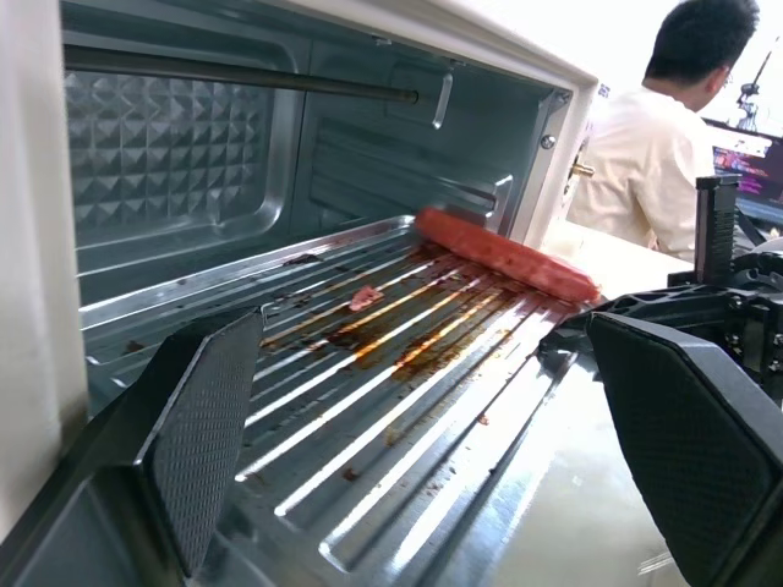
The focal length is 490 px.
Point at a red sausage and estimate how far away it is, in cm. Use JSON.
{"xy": [469, 241], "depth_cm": 34.0}
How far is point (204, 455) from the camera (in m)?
0.071
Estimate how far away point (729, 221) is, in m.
0.213
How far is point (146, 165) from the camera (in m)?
0.306
